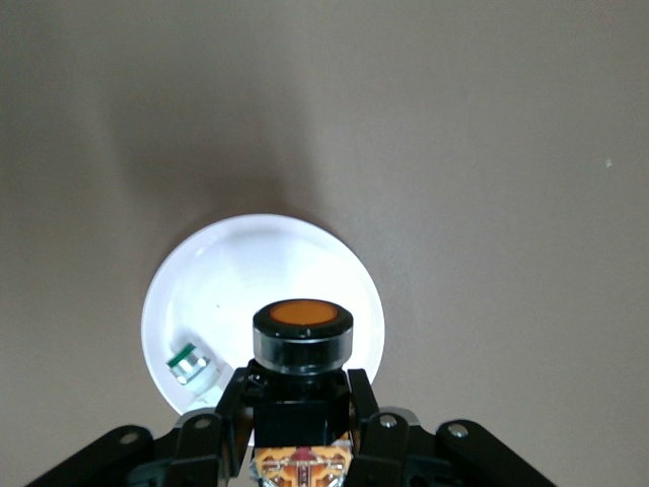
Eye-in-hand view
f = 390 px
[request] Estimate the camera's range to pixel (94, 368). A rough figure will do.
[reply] 31 centimeters.
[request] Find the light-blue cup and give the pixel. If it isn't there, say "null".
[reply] null
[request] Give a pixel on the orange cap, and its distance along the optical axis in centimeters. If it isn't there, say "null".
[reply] (301, 333), 12 centimeters
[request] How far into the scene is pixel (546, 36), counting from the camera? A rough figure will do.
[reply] 30 centimeters.
